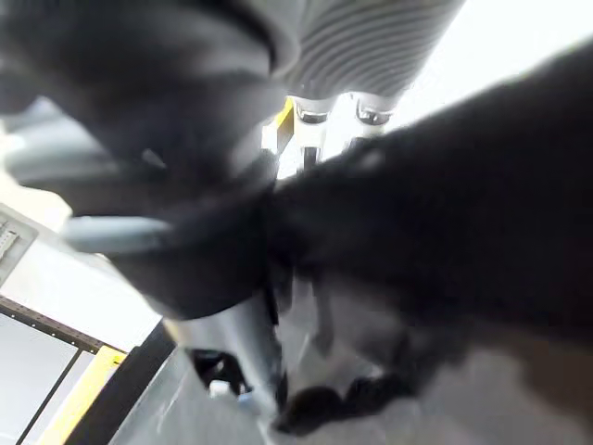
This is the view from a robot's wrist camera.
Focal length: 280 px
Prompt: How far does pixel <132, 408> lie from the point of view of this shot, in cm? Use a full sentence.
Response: The z-distance from the camera to pixel <132, 408> is 14.3 centimeters.

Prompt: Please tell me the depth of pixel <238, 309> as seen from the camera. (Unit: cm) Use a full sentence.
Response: The estimated depth of pixel <238, 309> from the camera is 8.7 centimeters.

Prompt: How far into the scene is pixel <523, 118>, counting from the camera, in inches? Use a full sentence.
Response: The camera sees pixel <523, 118> at a depth of 3.4 inches.

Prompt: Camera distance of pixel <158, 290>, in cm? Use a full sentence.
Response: In this image, the depth of pixel <158, 290> is roughly 7.7 centimeters.

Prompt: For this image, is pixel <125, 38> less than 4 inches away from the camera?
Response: yes

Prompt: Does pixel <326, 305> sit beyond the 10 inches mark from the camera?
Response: no

